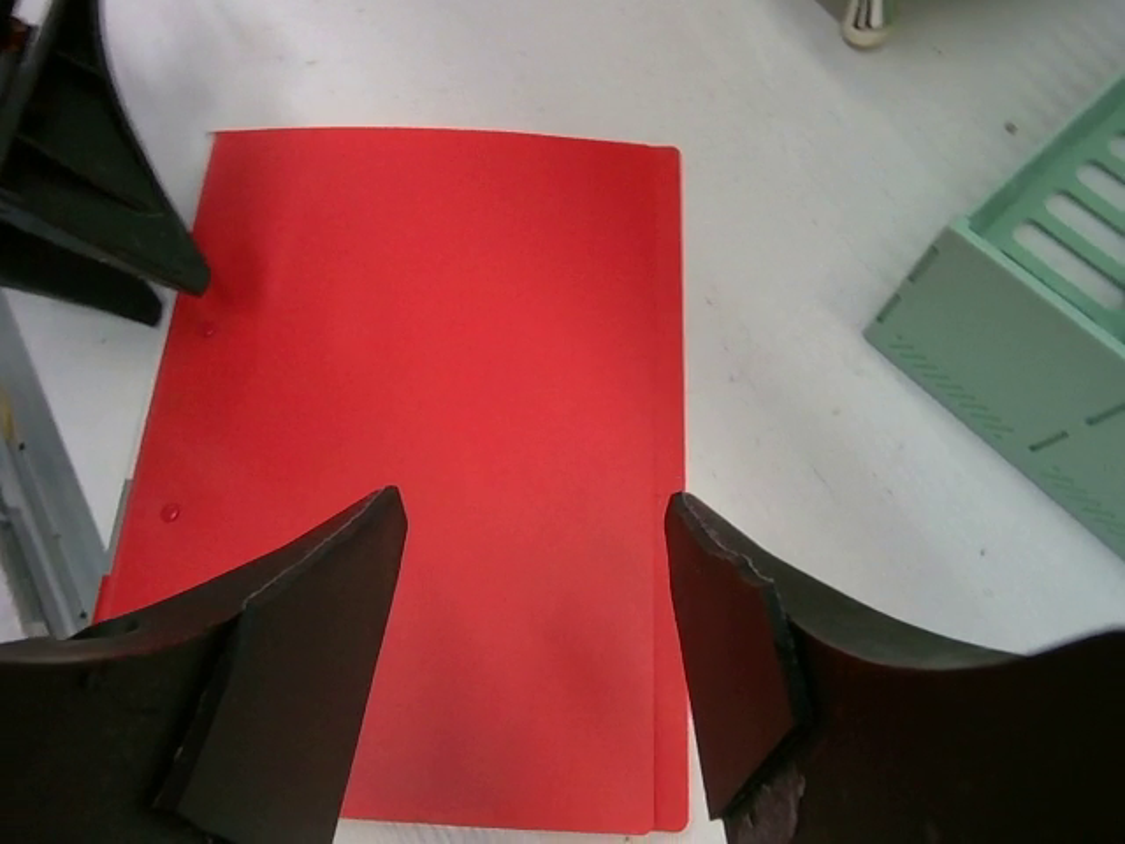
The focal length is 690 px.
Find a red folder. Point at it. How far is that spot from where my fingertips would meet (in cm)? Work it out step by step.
Where the fingertips would meet: at (533, 509), depth ≈ 14.9 cm
Red folder: at (440, 315), depth ≈ 32.5 cm
Forward = object depth - fingertip depth = 32.5 - 14.9 = 17.6 cm
Right of the fingertips ≈ -5.2 cm
Down from the fingertips ≈ -7.2 cm
Distance = √(forward² + right² + down²) = √(17.6² + (-5.2)² + (-7.2)²) = 19.7 cm
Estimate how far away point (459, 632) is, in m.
0.280
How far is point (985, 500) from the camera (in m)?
0.288
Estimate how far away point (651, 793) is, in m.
0.260
